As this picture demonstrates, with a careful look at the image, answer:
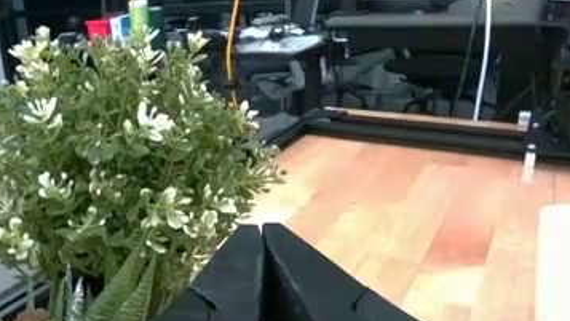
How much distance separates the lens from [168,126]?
244 mm

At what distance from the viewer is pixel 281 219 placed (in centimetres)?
55.9

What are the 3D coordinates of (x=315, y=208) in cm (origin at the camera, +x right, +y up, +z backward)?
(3.1, -5.3, -58.6)

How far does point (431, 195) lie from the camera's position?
616 millimetres

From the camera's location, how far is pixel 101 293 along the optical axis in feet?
0.80

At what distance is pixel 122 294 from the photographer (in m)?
0.23

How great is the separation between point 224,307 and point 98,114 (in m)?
0.20

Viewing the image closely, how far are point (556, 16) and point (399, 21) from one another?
59.7 centimetres

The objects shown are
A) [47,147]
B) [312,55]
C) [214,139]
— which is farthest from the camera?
[312,55]

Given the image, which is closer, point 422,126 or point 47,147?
point 47,147

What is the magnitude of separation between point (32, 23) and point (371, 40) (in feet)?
13.38

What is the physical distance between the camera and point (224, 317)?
66 mm

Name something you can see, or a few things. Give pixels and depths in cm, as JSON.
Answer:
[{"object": "plant", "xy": [106, 187], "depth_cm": 24.3}]

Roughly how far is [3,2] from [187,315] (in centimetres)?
508.7

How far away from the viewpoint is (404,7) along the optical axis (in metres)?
1.18

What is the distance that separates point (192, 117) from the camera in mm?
266

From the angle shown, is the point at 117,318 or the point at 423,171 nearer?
the point at 117,318

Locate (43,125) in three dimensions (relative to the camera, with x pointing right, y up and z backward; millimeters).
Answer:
(-117, 17, -237)
